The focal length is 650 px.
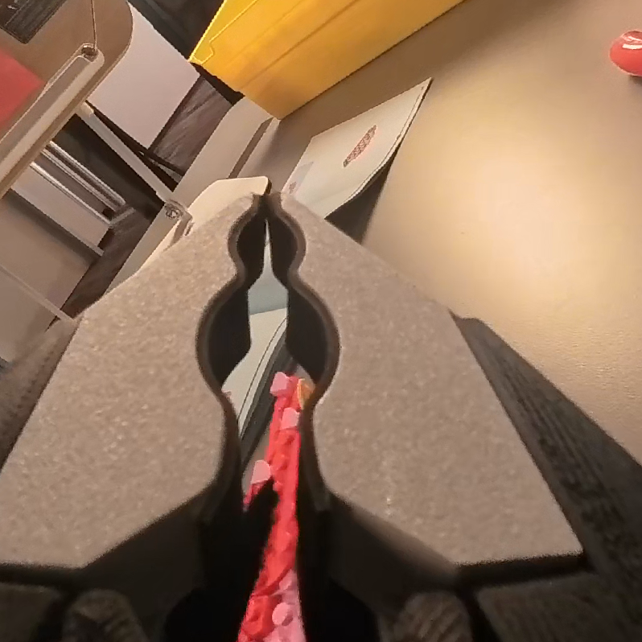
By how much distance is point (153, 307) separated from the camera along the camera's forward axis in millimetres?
97

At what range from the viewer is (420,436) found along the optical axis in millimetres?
81

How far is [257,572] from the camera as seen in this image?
181mm

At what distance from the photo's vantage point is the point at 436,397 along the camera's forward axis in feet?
0.282

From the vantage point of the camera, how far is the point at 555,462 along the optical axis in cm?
7.9

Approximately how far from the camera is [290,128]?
571 millimetres

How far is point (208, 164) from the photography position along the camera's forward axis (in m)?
0.705
